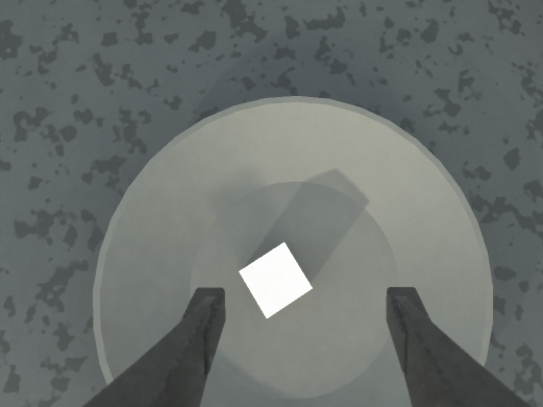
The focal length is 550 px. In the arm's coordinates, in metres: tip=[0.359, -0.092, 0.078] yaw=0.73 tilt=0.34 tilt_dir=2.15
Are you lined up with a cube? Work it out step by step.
Cube: pixel (275, 280)
Going straight down, the gripper lands at: (296, 286)
Offset right in the picture ≈ -0.009 m
Offset up in the picture ≈ 0.002 m
Picture right, in the arm's axes = (cos(yaw), sin(yaw)) = (cos(0.73), sin(0.73)) = (0.745, 0.667)
Picture up, in the arm's axes = (-sin(yaw), cos(yaw)) = (-0.667, 0.745)
Move = offset right · picture right + offset up · picture up = -0.009 · (0.745, 0.667) + 0.002 · (-0.667, 0.745) = (-0.008, -0.005) m
Goal = tip + move = (0.359, -0.092) + (-0.008, -0.005) = (0.351, -0.097) m
Distance to move = √((-0.008)² + (-0.005)²) = 0.009 m
Lined up (within 0.02 m)? 0.009 < 0.02, so yes
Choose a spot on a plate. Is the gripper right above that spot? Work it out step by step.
Plate: pixel (336, 228)
Going straight down, the gripper lands at: (296, 286)
Offset right in the picture ≈ 0.020 m
Offset up in the picture ≈ 0.025 m
Picture right, in the arm's axes = (cos(yaw), sin(yaw)) = (cos(0.73), sin(0.73)) = (0.745, 0.667)
Picture up, in the arm's axes = (-sin(yaw), cos(yaw)) = (-0.667, 0.745)
Move = offset right · picture right + offset up · picture up = 0.020 · (0.745, 0.667) + 0.025 · (-0.667, 0.745) = (-0.002, 0.032) m
Goal = tip + move = (0.359, -0.092) + (-0.002, 0.032) = (0.357, -0.060) m
Distance to move = √((-0.002)² + 0.032²) = 0.032 m
Lined up (within 0.02 m)? 0.032 ≥ 0.02, so no
